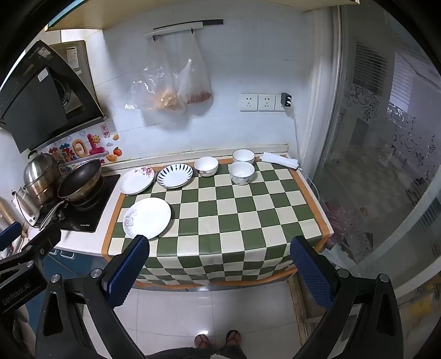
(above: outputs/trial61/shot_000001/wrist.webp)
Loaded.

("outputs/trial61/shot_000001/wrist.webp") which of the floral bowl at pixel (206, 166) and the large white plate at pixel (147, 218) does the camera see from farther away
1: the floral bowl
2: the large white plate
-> 1
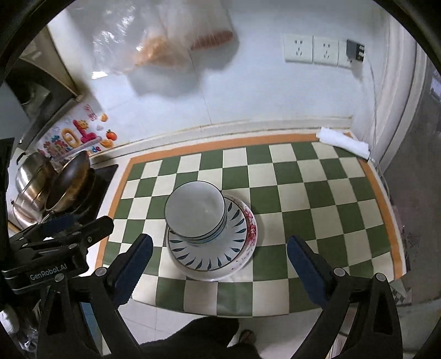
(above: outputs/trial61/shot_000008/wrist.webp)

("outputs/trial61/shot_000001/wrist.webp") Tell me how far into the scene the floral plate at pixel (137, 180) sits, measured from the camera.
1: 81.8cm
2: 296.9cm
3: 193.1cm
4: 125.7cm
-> 1
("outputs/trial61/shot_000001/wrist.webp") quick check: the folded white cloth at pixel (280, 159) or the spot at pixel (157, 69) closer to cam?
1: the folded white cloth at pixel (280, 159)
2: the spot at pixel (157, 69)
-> 2
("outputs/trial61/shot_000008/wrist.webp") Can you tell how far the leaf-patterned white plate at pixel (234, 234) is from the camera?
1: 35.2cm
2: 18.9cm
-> 1
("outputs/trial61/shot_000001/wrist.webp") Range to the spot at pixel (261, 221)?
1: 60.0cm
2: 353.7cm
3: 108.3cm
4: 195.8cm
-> 1
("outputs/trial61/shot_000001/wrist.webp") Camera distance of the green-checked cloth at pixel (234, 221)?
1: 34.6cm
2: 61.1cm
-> 2
